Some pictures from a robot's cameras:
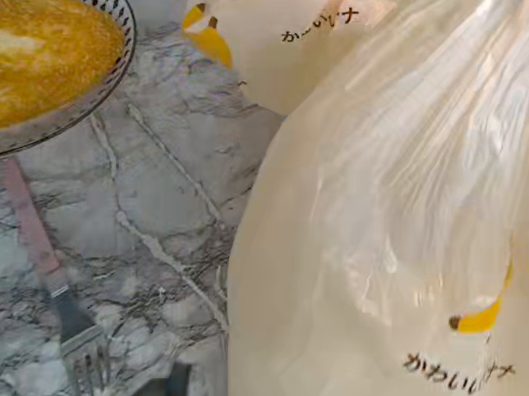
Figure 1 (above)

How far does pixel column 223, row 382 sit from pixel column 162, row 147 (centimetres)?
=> About 18.6 centimetres
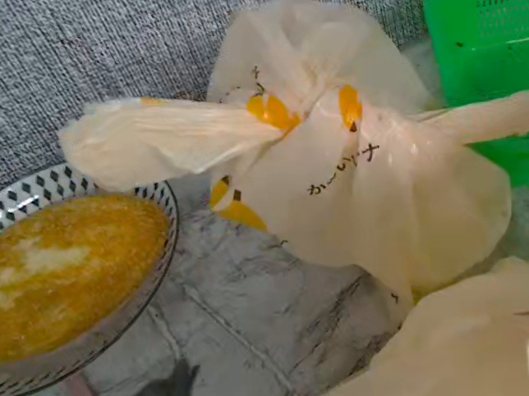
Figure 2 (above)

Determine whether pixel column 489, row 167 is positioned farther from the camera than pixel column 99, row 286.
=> No
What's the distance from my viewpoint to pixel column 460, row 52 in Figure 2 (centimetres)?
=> About 58.4 centimetres
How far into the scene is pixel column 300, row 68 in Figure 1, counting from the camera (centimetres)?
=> About 36.0 centimetres
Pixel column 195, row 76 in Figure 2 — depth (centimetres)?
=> About 63.0 centimetres
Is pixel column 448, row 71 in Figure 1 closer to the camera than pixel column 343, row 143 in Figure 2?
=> Yes
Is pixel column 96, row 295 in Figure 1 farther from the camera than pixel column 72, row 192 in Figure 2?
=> No
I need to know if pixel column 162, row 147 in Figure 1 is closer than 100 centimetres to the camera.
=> Yes
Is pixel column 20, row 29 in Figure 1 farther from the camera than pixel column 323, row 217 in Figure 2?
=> Yes
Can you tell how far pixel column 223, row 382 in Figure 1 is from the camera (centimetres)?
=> About 43.3 centimetres
